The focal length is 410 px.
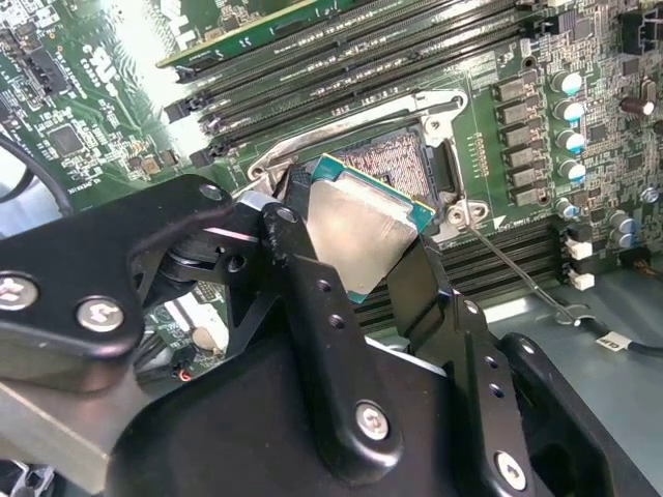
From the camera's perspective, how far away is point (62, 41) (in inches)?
6.41

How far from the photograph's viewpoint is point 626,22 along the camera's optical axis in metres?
0.16

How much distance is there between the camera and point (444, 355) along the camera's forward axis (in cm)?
10.2

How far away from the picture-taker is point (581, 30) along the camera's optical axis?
6.47 inches

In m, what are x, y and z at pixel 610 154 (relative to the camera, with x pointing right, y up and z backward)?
(0.132, 0.043, -0.191)

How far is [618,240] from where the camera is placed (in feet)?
0.67

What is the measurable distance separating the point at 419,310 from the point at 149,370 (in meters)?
0.22

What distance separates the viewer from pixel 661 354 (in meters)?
0.18

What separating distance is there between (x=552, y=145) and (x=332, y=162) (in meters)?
0.12

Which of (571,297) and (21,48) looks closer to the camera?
(21,48)

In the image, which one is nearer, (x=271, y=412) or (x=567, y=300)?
(x=271, y=412)

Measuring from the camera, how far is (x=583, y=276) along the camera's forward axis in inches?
8.08

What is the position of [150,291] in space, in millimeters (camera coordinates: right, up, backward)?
(-41, -10, -94)

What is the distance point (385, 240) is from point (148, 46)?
123 mm

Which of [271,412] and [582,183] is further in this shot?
[582,183]

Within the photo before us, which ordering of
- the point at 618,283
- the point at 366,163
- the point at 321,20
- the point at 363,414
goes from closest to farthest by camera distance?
the point at 363,414, the point at 321,20, the point at 366,163, the point at 618,283

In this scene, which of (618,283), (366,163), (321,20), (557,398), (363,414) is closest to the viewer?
(363,414)

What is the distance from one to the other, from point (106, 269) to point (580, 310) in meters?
0.22

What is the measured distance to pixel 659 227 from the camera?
8.30 inches

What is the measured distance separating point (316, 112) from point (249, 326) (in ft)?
0.36

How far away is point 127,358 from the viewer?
0.199ft

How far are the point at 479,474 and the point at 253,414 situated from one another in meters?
0.04

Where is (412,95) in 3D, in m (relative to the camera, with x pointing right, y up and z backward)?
(0.035, 0.064, -0.175)
